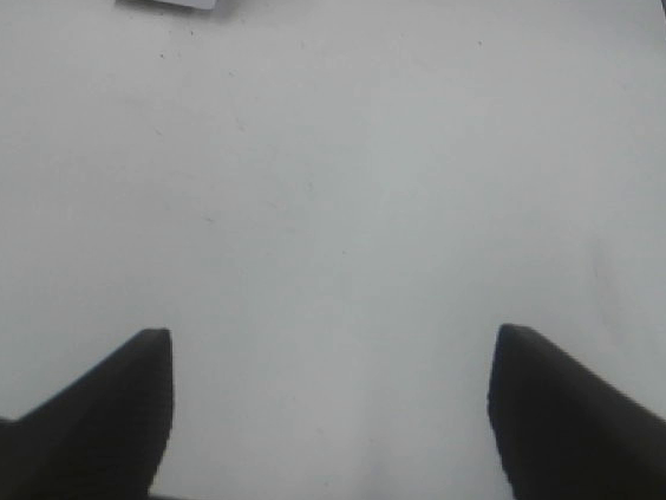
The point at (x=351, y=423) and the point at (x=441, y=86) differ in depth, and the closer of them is the point at (x=351, y=423).
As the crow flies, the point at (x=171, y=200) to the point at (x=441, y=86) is 234 mm.
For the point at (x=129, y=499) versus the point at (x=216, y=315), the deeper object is the point at (x=216, y=315).
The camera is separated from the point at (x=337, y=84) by 466 mm.
